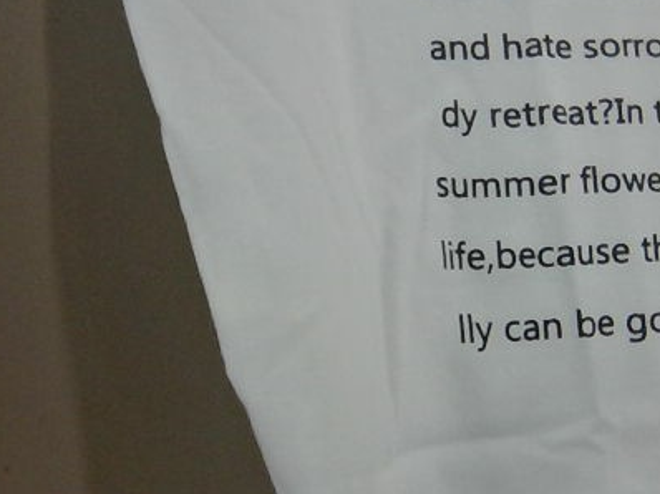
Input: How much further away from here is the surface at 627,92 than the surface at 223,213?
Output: 3.7cm
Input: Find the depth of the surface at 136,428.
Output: 21.9cm
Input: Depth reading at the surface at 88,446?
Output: 21.6cm
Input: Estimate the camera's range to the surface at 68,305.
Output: 21.9cm
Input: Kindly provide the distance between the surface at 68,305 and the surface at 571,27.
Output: 17.8cm
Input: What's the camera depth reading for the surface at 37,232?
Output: 22.0cm
